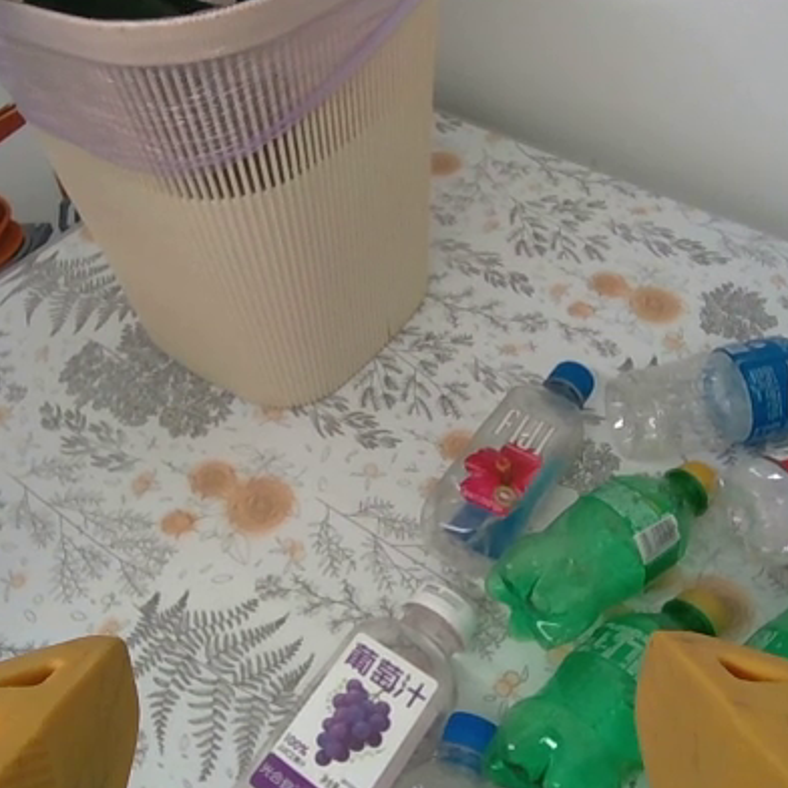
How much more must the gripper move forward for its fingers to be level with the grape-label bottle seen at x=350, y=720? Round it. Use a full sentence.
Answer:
Along where the gripper points, the separation between its tips and the grape-label bottle seen at x=350, y=720 is 0.21 m.
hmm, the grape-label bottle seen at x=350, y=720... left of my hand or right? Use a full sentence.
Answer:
To grasp the grape-label bottle seen at x=350, y=720, the jaws have to slide left.
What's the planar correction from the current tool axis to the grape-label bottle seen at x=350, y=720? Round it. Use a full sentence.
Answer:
To line the gripper up with the grape-label bottle seen at x=350, y=720 in its own frame, it should move 0.02 m left and 0.25 m down.
